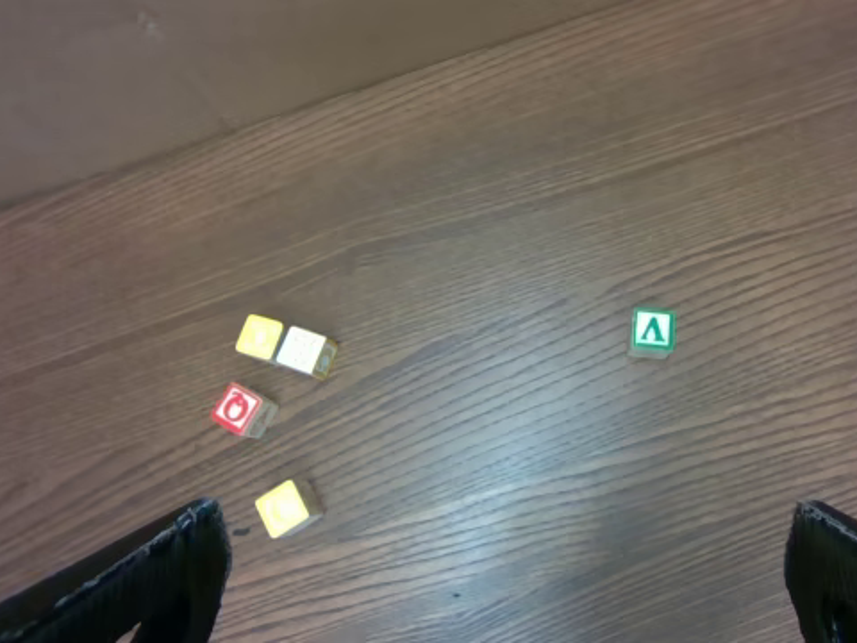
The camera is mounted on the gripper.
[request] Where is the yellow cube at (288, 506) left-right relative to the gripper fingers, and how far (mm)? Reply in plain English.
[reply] The side offset from the fingertips to the yellow cube at (288, 506) works out to 151mm left.
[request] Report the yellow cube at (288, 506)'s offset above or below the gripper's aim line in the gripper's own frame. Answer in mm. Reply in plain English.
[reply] The gripper's vertical error to the yellow cube at (288, 506), expressed in its own frame, is 213mm down.
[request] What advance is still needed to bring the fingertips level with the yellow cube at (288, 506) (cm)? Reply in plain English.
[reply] The axial distance from the jaws to the yellow cube at (288, 506) is 23.8cm.
